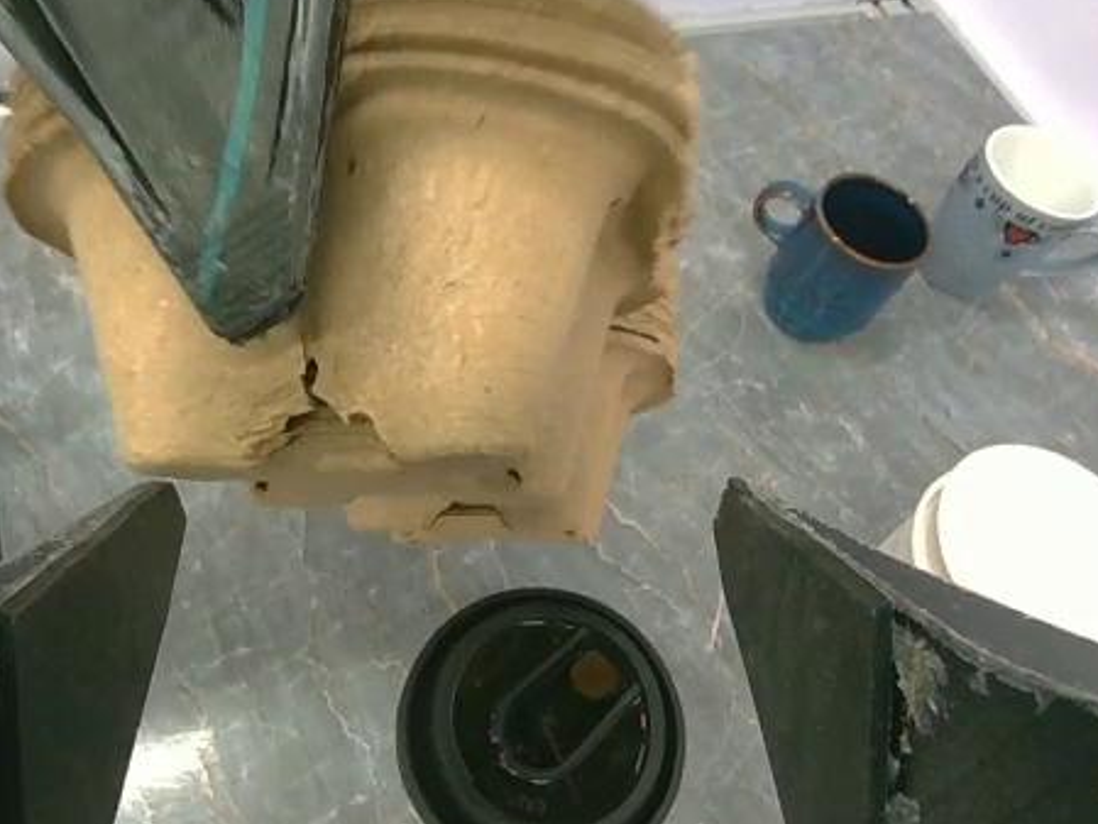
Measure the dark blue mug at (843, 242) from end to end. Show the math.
Real size: about 8.2 cm
Endpoints: (836, 177), (854, 330)
Size in pixels = sqrt((854 - 836)^2 + (330 - 177)^2) = 154 px
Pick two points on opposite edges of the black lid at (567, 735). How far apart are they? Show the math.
Real size: about 8.8 cm
Endpoints: (397, 735), (683, 735)
Size in pixels = 683 - 397 = 286 px
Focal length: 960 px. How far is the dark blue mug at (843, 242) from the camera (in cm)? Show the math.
Depth = focal length * real size / size in pixels = 960 * 8.2 / 154 = 51.1 cm
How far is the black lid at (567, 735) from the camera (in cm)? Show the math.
Depth = focal length * real size / size in pixels = 960 * 8.8 / 286 = 29.5 cm
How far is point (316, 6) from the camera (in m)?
0.108
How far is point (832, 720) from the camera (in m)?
0.107
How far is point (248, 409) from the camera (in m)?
0.127
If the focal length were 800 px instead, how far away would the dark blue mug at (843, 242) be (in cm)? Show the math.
Depth = focal length * real size / size in pixels = 800 * 8.2 / 154 = 42.6 cm
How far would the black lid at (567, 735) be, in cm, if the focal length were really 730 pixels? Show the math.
Depth = focal length * real size / size in pixels = 730 * 8.8 / 286 = 22.5 cm
